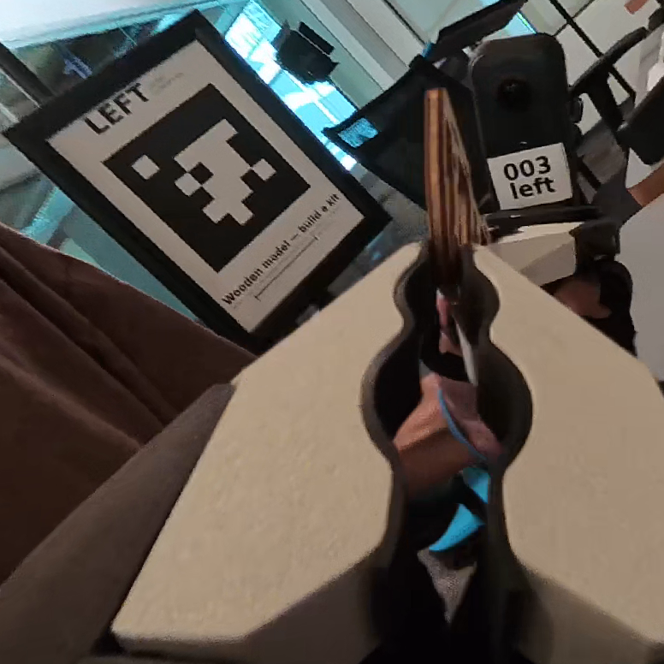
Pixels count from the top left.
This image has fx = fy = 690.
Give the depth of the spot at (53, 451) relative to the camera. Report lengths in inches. 15.2 inches
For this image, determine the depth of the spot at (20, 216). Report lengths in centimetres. 424.4 centimetres
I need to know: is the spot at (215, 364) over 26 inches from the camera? no
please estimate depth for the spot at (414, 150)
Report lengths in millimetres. 1500 millimetres
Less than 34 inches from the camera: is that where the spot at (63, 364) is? yes
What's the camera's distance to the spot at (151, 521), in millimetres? 81 millimetres
